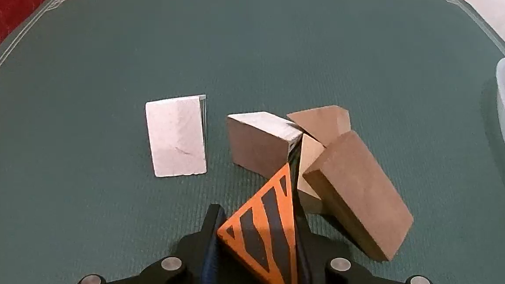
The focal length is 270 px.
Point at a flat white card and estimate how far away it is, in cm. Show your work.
Location: (177, 144)
Edges: (174, 98), (182, 175)
Size in the image = √((182 - 174)² + (175 - 98)²) = 77 px
True size ≈ 4.2 cm
Distance = focal length × true size / size in the image = 270 × 4.2 / 77 = 14.7 cm
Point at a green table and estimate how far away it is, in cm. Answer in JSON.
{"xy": [78, 90], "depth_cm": 18.6}
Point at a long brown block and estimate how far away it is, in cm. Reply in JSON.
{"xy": [358, 191], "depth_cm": 10.8}
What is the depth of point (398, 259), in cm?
11.3
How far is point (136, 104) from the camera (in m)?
0.174
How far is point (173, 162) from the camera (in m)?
0.141
